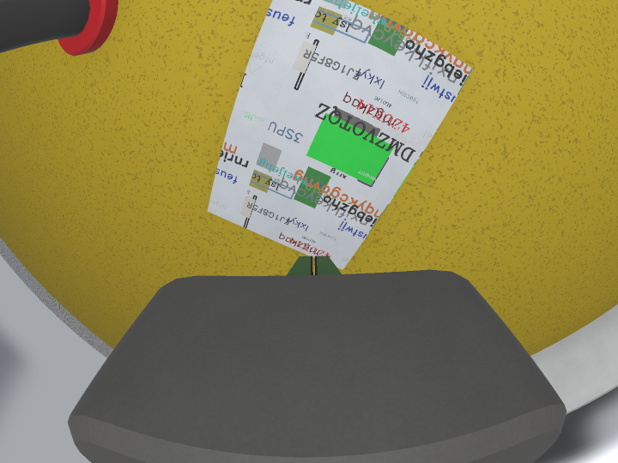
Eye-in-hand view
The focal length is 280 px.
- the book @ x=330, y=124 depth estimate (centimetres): 19.9
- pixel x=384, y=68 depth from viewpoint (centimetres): 16.7
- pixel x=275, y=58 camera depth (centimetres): 17.5
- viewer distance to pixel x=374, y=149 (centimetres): 20.5
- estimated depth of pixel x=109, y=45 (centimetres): 18.1
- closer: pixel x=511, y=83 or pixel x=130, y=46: pixel x=511, y=83
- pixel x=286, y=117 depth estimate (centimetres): 20.1
